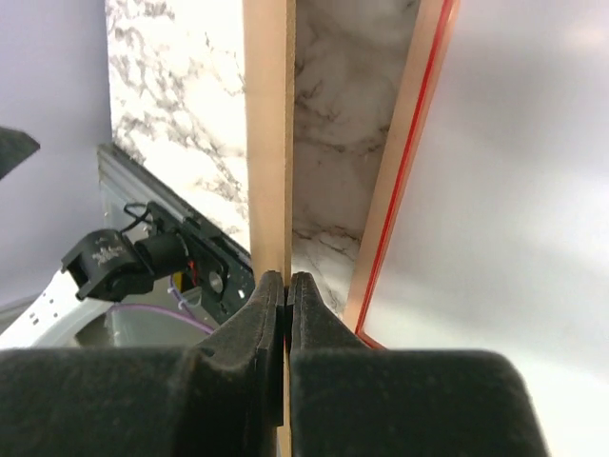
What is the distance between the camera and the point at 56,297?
443mm

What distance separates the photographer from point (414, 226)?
296 mm

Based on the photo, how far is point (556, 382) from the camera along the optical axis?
0.255 m

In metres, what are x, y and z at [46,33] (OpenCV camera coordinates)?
(-0.383, -0.288, 0.541)

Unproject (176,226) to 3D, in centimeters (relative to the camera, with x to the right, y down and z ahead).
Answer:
(-19.1, -0.7, 54.6)

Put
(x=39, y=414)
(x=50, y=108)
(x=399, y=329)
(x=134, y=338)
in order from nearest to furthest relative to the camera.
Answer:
(x=39, y=414)
(x=399, y=329)
(x=50, y=108)
(x=134, y=338)

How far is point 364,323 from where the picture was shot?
357 mm

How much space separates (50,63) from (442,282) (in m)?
0.639

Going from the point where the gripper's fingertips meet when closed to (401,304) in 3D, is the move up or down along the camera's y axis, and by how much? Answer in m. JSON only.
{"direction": "down", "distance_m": 0.044}

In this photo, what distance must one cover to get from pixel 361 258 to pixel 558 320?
146mm

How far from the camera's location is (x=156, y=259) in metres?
0.500

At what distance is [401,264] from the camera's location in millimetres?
314

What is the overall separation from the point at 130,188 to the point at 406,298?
0.517 m

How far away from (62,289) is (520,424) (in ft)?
1.707

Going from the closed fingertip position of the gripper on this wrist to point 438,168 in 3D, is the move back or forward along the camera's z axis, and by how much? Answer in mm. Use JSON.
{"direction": "forward", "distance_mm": 121}

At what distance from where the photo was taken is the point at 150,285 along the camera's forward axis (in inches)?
19.47

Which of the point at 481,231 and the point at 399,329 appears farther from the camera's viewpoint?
the point at 399,329

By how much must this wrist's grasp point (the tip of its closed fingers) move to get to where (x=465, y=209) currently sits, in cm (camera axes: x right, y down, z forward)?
(11.9, -3.4, 11.6)

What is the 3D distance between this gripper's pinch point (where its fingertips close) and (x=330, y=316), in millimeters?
56

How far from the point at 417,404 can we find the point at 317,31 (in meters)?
0.328

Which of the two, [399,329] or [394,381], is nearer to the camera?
[394,381]

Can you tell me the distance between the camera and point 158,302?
67.8 centimetres

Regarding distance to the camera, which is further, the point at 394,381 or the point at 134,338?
the point at 134,338

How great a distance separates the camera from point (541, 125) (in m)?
0.220

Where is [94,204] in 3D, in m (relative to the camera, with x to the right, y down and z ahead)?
(-0.418, -0.052, 0.729)

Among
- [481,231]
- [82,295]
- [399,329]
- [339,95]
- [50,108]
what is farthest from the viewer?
[50,108]

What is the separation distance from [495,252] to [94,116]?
2.200ft
